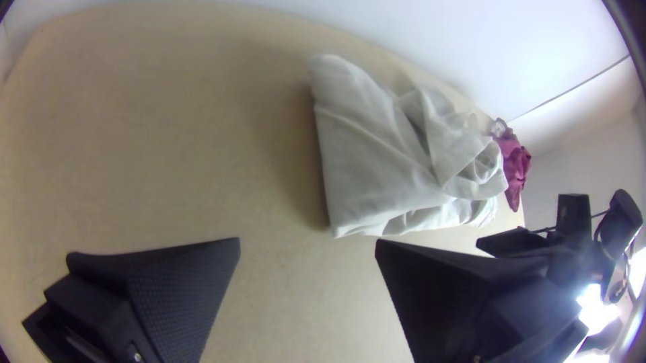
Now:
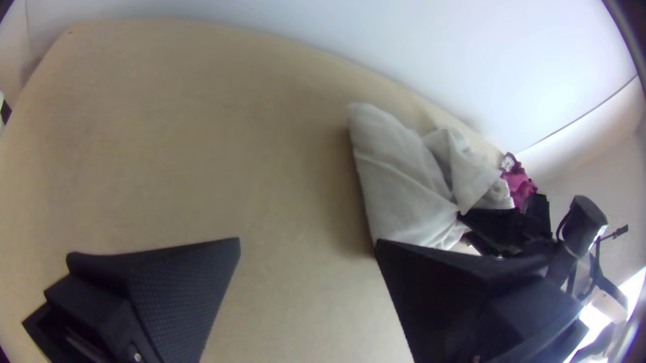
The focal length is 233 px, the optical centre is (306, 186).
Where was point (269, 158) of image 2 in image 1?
[219, 118]
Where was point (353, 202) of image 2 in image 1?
[314, 160]
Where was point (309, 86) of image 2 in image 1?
[267, 46]
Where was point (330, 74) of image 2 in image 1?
[292, 34]
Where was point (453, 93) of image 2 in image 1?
[436, 55]
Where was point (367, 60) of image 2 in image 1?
[341, 22]
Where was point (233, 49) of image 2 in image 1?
[191, 19]
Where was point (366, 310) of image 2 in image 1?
[333, 280]
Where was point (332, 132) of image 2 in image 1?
[291, 89]
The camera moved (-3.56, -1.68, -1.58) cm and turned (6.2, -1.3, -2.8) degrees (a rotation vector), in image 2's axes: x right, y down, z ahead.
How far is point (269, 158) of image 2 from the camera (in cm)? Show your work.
In image 1: (219, 118)
Lens distortion: too large to triangulate
Estimated depth ≈ 21.3 cm
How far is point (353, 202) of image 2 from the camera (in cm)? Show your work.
In image 1: (314, 160)
Lens distortion: small
Corrected for the turn = (314, 160) rotated by (-6.2, 1.3, 2.8) degrees = (320, 186)
Shift in x = 320 - 353 = -33 px
Pixels from centre = 320 - 306 = 14 px
Depth = (focal length * move right - pixels from centre * move ahead) / shift = (233 * (-3.56) - 14 * (-1.58)) / (-33) = (-829.48 - (-22.12)) / (-33) = -807.36 / (-33) = 24.5 cm
